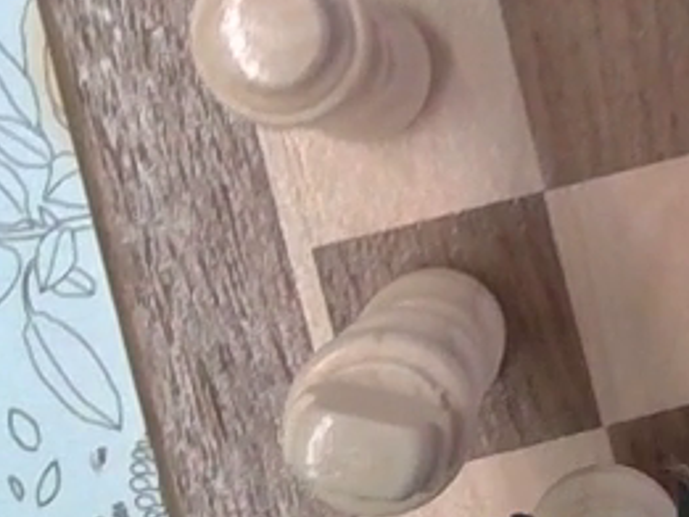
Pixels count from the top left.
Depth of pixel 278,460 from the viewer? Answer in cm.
About 15.0 cm from the camera.

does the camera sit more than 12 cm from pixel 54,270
yes

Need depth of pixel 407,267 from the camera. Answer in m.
It's 0.144 m away.

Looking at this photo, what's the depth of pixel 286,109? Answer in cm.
10.0 cm from the camera.

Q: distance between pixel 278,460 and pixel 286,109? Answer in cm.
approx 6.3 cm

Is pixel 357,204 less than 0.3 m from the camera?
yes

